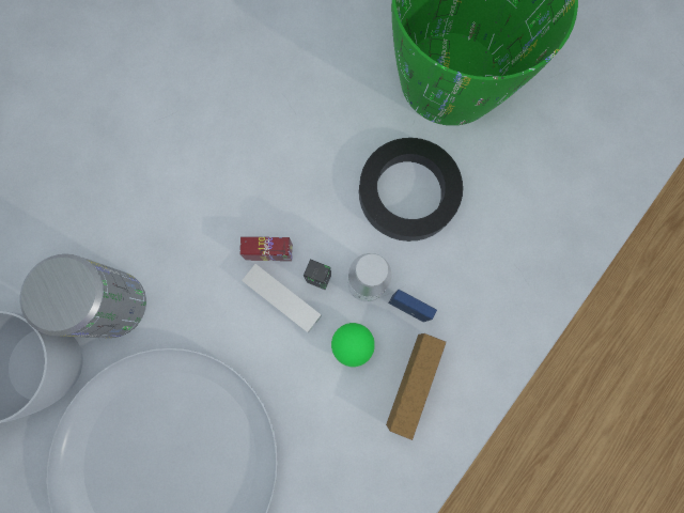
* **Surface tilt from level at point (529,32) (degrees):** 80
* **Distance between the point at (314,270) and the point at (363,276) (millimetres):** 61
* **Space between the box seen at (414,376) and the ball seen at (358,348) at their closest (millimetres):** 40
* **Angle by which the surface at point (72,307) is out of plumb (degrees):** 90
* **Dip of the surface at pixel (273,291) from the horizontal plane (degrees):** 0
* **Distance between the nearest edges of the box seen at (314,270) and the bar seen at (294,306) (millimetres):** 19
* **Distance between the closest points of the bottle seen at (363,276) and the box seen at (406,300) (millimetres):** 10
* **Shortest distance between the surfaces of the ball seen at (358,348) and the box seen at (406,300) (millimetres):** 38
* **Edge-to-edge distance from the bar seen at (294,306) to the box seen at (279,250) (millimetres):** 7
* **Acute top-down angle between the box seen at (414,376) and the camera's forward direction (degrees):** 20
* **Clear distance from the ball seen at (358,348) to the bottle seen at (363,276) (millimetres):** 26
